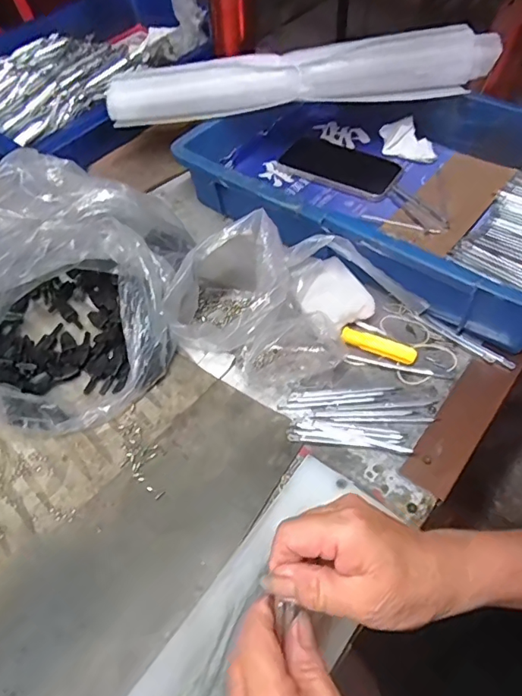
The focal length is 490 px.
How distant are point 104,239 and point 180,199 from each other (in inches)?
6.78

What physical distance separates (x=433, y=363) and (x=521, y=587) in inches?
8.36

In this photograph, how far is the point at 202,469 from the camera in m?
0.400

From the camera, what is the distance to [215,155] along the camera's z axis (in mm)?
623

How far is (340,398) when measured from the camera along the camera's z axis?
0.424 meters

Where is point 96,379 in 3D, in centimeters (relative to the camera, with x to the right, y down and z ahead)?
(-15.1, 2.9, 45.0)

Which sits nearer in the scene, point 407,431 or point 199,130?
point 407,431

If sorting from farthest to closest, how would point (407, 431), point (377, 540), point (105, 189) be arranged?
point (105, 189) > point (407, 431) > point (377, 540)

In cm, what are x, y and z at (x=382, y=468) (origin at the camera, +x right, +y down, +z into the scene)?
(9.7, 9.6, 38.9)

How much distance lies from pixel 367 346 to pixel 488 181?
280 millimetres

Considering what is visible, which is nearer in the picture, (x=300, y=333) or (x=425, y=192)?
(x=300, y=333)

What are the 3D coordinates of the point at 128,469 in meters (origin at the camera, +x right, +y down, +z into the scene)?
(-0.108, 0.099, 0.399)

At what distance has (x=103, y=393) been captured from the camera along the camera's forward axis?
17.49 inches

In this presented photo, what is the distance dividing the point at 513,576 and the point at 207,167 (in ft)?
1.464

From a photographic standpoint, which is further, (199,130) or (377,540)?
(199,130)

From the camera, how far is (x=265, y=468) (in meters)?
0.396

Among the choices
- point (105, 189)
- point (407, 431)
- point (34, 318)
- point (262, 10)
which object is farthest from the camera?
point (262, 10)

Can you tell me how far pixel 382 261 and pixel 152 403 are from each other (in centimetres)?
24.5

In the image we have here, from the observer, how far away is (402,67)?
0.523 meters

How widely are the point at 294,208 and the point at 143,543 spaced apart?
1.047 ft

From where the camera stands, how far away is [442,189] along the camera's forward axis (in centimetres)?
55.9

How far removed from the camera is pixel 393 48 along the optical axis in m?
0.528

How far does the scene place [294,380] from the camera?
434 millimetres
